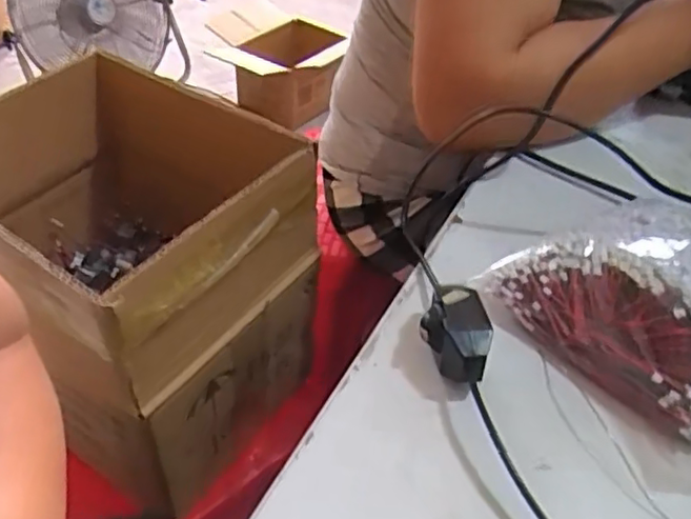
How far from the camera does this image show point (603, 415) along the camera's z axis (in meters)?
0.352

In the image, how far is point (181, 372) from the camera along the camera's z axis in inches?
19.40

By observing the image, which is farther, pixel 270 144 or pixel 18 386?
pixel 270 144

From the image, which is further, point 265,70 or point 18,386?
point 265,70

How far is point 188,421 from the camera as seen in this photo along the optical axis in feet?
1.704

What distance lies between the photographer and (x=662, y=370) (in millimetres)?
342

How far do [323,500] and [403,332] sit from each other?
11.1 centimetres

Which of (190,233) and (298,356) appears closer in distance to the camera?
(190,233)

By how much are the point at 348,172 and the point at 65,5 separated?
1.369m

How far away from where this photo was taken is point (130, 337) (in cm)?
43.1

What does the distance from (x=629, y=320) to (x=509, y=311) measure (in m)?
0.064

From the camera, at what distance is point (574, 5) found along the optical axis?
0.563 metres

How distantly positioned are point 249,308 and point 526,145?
252 mm

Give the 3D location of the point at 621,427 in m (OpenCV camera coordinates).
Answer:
(0.139, 0.085, 0.348)

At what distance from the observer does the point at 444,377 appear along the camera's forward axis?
363 mm

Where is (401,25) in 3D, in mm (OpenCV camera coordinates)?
(51, -218, 627)

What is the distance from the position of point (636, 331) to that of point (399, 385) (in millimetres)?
124

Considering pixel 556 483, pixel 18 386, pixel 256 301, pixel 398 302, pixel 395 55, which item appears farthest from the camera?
pixel 395 55

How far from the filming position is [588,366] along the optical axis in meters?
0.362

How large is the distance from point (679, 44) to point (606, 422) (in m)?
0.320

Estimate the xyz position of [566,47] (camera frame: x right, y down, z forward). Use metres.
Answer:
(0.157, -0.151, 0.487)

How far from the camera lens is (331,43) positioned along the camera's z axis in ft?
6.249

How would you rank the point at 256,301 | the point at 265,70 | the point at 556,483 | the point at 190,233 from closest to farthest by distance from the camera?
the point at 556,483 → the point at 190,233 → the point at 256,301 → the point at 265,70
